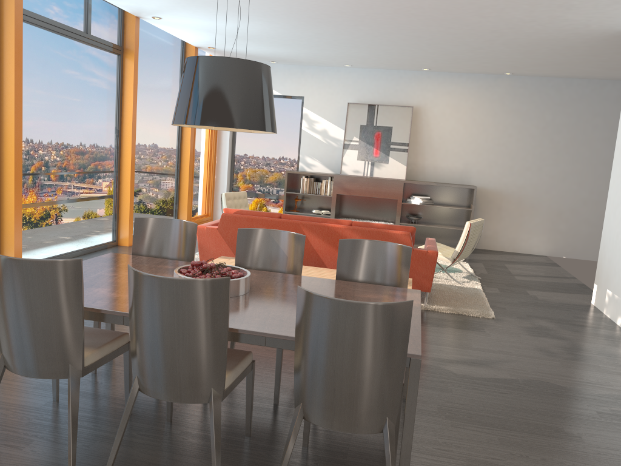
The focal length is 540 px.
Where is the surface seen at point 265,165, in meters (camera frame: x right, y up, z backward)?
(-0.90, 1.25, -10.69)

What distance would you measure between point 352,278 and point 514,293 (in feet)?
12.5

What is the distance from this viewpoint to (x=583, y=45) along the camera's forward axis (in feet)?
22.7

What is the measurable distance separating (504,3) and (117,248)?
566cm

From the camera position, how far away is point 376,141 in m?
9.88

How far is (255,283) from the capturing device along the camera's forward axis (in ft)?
10.6

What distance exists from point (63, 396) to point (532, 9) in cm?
548

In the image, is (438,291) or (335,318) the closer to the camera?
(335,318)

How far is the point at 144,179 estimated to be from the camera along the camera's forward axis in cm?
828

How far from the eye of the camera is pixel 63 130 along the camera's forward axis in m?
6.32

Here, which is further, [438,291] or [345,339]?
[438,291]

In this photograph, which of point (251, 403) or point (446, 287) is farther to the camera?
point (446, 287)

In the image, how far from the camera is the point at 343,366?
212 centimetres

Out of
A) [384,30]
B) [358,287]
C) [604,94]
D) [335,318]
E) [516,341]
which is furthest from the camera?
[604,94]

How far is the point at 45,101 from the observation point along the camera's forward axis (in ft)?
19.5

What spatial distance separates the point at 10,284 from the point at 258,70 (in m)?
1.53

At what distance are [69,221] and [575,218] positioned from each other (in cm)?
826

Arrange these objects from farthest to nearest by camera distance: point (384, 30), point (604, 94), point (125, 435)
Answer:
point (604, 94) → point (384, 30) → point (125, 435)

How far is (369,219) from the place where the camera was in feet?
31.7

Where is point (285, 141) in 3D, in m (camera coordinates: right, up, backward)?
(-0.49, 1.70, -10.55)

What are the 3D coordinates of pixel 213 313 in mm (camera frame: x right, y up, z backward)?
(-409, -358, -2262)

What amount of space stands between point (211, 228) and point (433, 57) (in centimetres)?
484

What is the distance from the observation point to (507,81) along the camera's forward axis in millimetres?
9549
